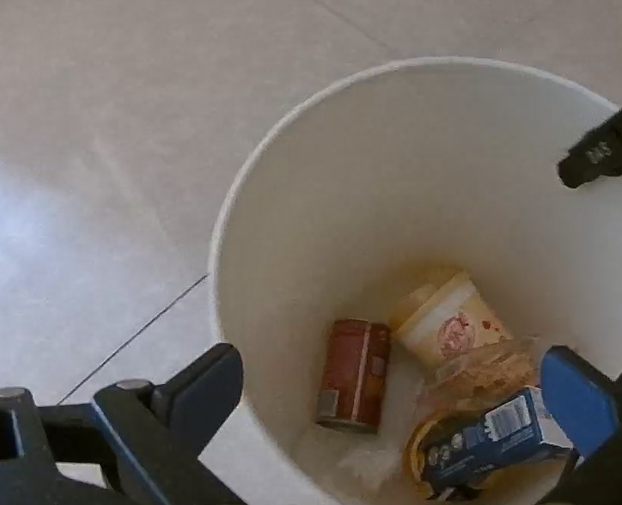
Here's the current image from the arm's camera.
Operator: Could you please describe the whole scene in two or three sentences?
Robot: The camera looks down into a round white bin standing on a pale tiled floor. Inside are a red can, a cream and yellow container, some crumpled clear plastic and a dark blue box with a barcode. Black gripper parts reach in at the lower corners, and one of them has a blue pad.
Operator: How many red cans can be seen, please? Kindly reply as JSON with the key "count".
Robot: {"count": 1}
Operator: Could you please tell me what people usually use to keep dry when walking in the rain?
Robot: An umbrella or a raincoat.
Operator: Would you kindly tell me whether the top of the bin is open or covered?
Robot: It is open.
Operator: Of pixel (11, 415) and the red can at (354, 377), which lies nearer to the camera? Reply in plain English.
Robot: It's pixel (11, 415).
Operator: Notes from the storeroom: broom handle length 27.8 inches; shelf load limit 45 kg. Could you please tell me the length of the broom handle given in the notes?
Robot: The broom handle is 27.8 inches long.
